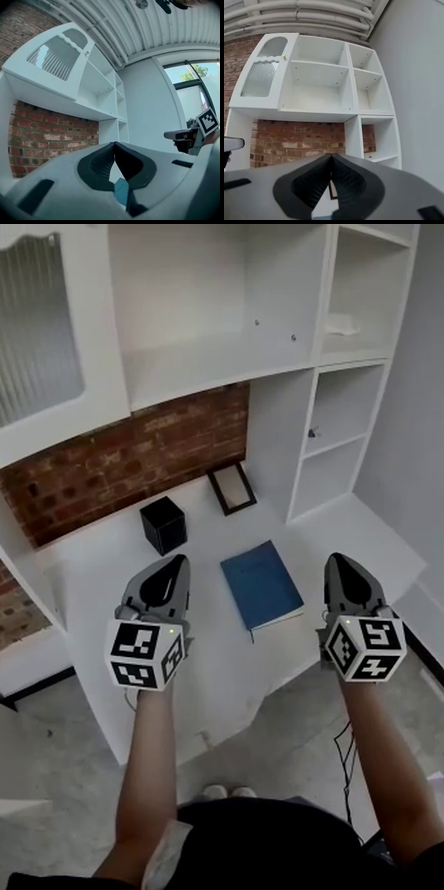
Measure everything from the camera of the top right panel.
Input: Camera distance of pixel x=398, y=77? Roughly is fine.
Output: 78 centimeters
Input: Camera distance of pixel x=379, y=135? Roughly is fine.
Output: 65 centimeters
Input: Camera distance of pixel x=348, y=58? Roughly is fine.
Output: 61 centimeters
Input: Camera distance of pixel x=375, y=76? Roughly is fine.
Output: 65 centimeters
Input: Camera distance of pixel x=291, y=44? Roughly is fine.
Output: 51 centimeters
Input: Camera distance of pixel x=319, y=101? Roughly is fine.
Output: 71 centimeters
